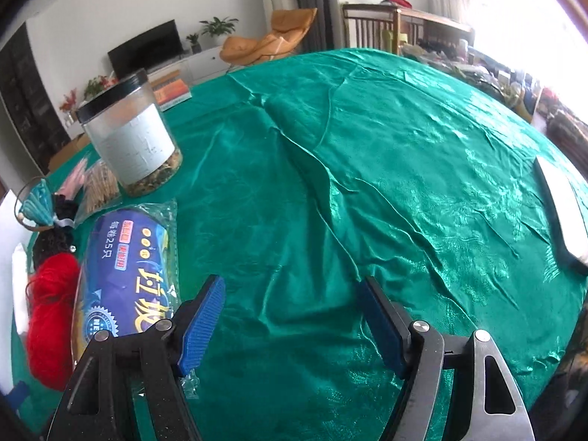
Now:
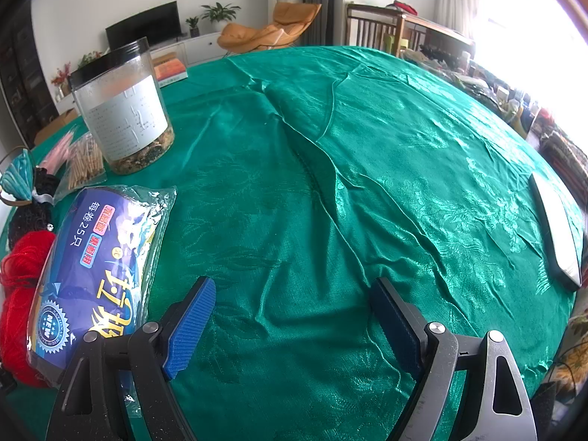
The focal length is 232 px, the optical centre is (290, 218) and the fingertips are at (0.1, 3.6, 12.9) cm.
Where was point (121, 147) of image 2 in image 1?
[132, 171]
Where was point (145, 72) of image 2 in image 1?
[147, 101]
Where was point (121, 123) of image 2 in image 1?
[131, 150]
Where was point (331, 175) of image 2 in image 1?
[326, 182]
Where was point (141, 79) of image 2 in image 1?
[144, 109]
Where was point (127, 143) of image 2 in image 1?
[138, 168]
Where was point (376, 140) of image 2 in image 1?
[372, 143]
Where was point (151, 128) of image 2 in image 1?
[159, 153]
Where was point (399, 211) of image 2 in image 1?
[393, 211]
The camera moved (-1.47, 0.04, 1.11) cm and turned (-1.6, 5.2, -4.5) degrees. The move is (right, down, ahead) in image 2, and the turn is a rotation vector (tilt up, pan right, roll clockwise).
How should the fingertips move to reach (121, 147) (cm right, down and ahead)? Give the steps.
In image 1: (132, 171)
Lens distortion: too large to triangulate
Depth by eye: about 15.5 cm
Right of the camera: about -14.8 cm
Down from the camera: about -6.2 cm
From the fingertips = (right, down, depth) - fingertips = (-14.8, -6.2, 15.5) - (0.1, 3.6, 12.9) = (-14.9, -9.8, 2.6) cm
Between the fingers? no
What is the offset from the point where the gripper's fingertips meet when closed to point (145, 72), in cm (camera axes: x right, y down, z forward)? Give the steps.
In image 1: (147, 101)
Lens distortion: too large to triangulate
Depth by eye: about 13.6 cm
Right of the camera: about -12.1 cm
Down from the camera: about -12.3 cm
From the fingertips = (right, down, depth) - fingertips = (-12.1, -12.3, 13.6) - (0.1, 3.6, 12.9) = (-12.2, -15.9, 0.7) cm
Between the fingers? no
